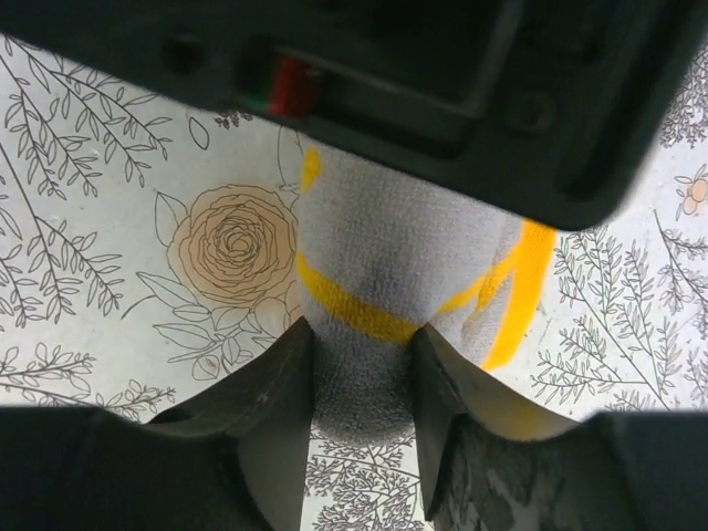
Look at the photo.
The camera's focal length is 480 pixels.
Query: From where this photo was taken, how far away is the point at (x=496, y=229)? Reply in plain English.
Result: From the lens, the point at (x=496, y=229) is about 13.0 cm away.
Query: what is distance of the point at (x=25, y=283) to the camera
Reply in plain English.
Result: The distance from the camera to the point at (x=25, y=283) comes out to 13.7 cm.
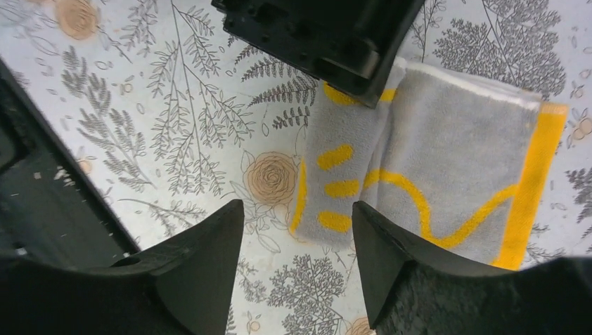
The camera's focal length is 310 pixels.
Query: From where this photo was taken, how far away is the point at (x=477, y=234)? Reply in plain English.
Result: From the lens, the point at (x=477, y=234) is about 21.1 cm away.
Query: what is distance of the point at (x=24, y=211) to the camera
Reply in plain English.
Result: The distance from the camera to the point at (x=24, y=211) comes out to 22.4 cm.
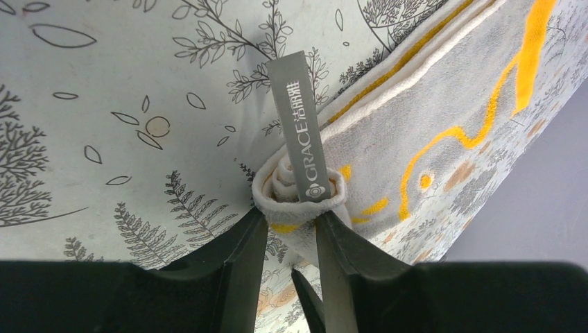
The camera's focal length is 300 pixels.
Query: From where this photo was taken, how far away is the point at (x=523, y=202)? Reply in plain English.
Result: From the lens, the point at (x=523, y=202) is about 66.1 cm away.
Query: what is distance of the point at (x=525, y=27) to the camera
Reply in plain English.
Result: The distance from the camera to the point at (x=525, y=27) comes out to 18.5 cm.
